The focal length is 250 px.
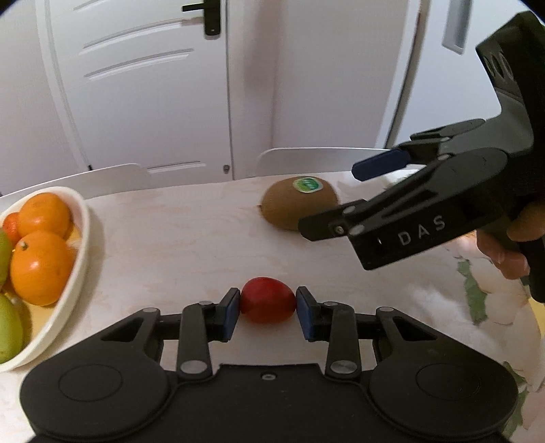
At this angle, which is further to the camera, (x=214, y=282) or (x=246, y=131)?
(x=246, y=131)

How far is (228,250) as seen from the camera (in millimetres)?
195

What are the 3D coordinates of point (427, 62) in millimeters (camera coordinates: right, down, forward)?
(202, -222, 222)

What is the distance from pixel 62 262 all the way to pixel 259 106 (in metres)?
1.053

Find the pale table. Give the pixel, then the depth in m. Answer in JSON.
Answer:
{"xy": [177, 239], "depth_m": 0.198}

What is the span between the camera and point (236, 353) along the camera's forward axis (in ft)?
0.473

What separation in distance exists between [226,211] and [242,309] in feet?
0.340

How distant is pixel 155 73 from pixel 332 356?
1.113 meters

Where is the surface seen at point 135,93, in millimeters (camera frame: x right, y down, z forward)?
(-570, -598, 839)

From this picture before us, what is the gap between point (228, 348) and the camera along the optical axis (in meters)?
0.146

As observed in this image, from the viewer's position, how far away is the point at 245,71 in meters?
0.873

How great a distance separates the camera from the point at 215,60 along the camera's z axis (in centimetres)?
81.3

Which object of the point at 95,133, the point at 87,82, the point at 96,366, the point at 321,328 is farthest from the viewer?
the point at 95,133

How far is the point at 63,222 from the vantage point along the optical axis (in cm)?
17.4

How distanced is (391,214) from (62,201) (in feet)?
0.859

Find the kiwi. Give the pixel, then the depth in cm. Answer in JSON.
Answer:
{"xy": [293, 204], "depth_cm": 18.9}

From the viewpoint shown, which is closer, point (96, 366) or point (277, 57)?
point (96, 366)

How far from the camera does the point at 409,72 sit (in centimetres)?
24.0

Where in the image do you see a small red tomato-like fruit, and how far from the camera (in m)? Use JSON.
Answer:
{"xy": [267, 300], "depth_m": 0.136}

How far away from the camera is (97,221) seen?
20.6 cm
